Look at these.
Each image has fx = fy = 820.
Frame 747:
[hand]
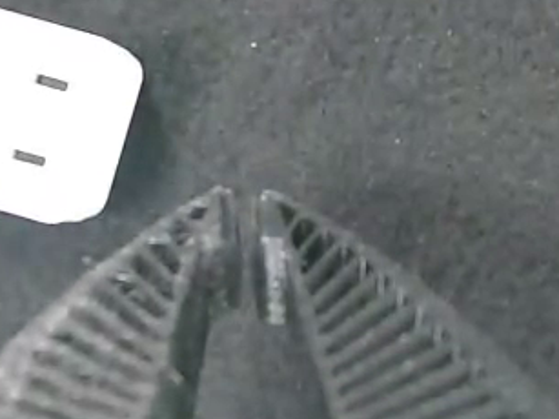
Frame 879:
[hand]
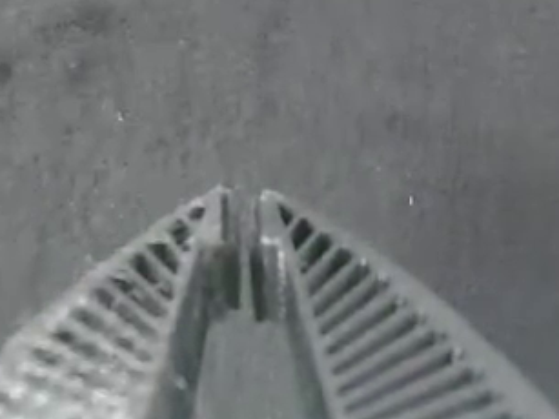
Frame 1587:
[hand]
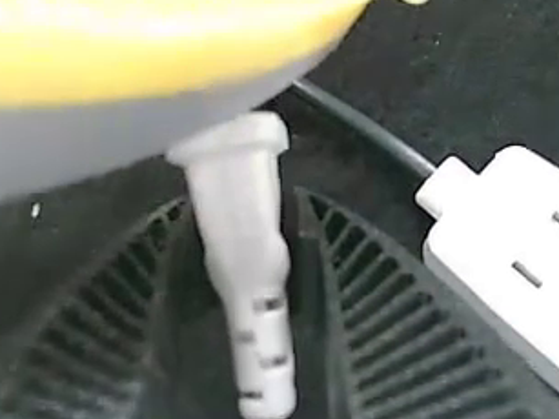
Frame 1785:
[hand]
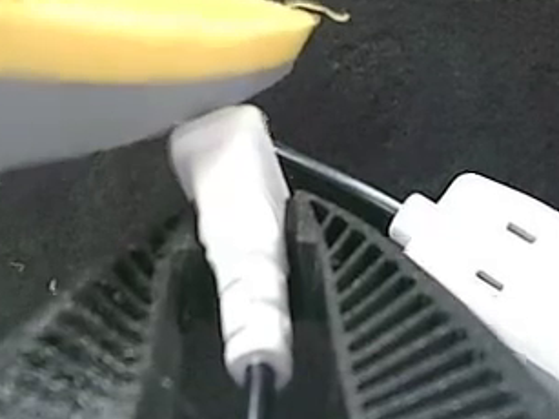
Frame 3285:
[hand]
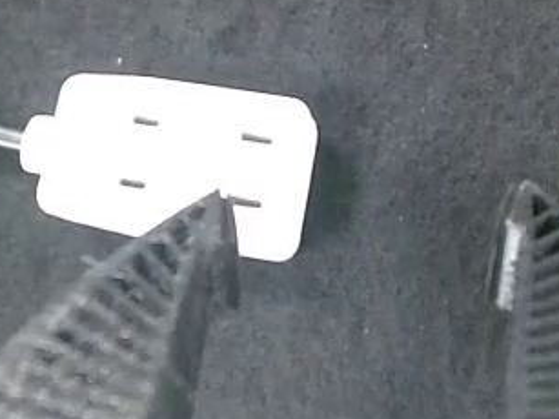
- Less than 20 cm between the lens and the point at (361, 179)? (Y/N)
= Y
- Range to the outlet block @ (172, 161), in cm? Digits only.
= 15.1
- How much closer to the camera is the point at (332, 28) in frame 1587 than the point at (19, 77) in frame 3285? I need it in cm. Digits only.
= 8.3
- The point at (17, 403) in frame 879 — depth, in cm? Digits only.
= 9.1
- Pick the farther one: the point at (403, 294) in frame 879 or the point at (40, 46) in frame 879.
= point at (40, 46) in frame 879
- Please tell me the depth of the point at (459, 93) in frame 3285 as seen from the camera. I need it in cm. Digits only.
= 16.4
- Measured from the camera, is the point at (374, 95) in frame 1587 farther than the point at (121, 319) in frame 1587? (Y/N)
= Y
